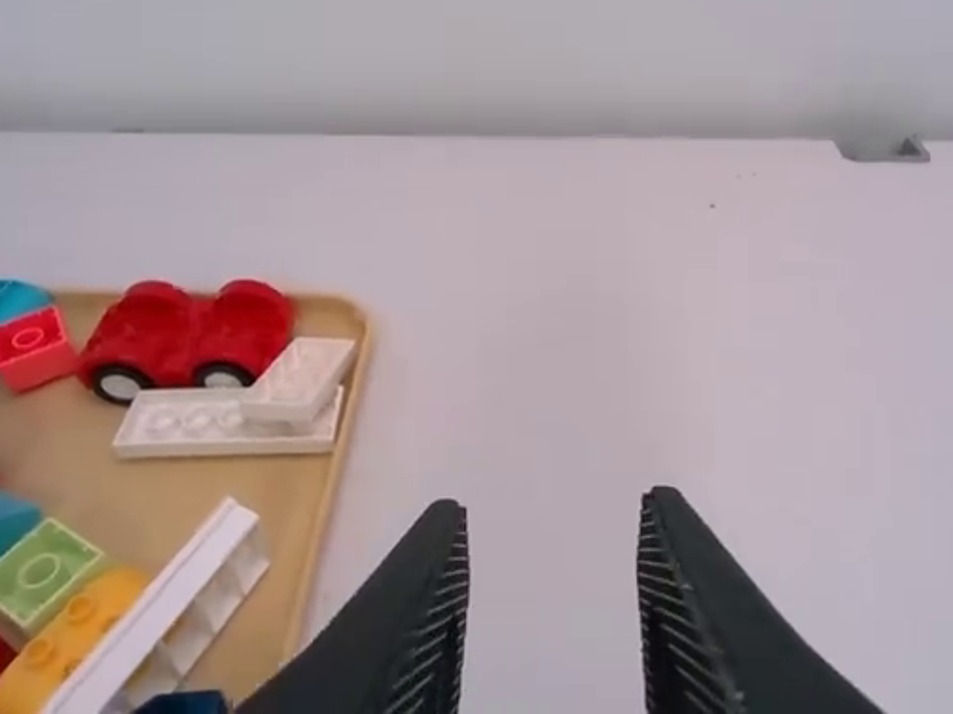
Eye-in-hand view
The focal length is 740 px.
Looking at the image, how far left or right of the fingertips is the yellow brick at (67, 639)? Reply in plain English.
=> Measured sideways from the fingers, the position of the yellow brick at (67, 639) is 7 in left.
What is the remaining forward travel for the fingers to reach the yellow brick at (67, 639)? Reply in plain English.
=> Looking down the gripper's axis, the fingertips are behind the yellow brick at (67, 639) by 4 in.
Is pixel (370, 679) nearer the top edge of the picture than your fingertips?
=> No.
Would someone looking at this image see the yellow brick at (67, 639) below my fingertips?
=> Yes.
